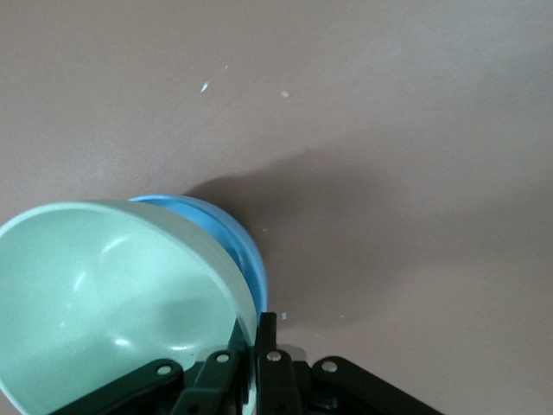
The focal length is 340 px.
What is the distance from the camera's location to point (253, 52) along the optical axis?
0.23 meters

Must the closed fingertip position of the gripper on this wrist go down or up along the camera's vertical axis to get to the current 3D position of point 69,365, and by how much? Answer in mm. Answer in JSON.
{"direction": "down", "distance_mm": 21}

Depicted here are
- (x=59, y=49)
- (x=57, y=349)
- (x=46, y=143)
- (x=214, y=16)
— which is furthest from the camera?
(x=46, y=143)

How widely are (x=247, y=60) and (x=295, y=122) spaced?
5.5 cm

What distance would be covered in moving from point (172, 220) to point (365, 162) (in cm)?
14.5

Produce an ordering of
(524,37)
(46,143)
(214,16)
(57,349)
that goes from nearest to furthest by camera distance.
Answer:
(57,349) < (524,37) < (214,16) < (46,143)

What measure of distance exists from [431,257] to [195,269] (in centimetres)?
16.5

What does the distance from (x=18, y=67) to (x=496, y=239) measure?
391 millimetres

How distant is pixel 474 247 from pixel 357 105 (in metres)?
0.13

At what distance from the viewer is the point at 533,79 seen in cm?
20.3

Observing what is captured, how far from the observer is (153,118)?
25.9cm

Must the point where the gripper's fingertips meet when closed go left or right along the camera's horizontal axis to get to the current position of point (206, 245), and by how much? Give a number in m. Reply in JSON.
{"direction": "left", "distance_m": 0.020}

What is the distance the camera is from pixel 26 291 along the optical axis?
0.16m

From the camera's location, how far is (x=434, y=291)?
24.5 centimetres

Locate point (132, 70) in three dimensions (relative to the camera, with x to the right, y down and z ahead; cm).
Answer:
(-11.1, -10.5, 25.3)

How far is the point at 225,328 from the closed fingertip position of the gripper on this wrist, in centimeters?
3.4

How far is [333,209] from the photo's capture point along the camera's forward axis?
246 millimetres

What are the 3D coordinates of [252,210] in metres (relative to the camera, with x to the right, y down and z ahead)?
(-0.020, 0.001, 0.259)

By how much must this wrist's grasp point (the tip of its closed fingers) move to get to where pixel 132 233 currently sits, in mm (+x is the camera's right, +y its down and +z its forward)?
(-67, -46, 14)

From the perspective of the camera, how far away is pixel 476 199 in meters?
0.23

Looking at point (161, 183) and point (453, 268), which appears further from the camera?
point (161, 183)

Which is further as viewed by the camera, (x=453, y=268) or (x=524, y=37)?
(x=453, y=268)

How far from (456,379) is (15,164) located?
411mm

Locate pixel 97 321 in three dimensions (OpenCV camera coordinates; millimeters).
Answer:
(-101, 62, 184)

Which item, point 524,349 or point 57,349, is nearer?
point 57,349

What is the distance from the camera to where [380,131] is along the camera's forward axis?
0.746 ft

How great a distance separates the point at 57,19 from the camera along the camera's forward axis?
25.5 cm
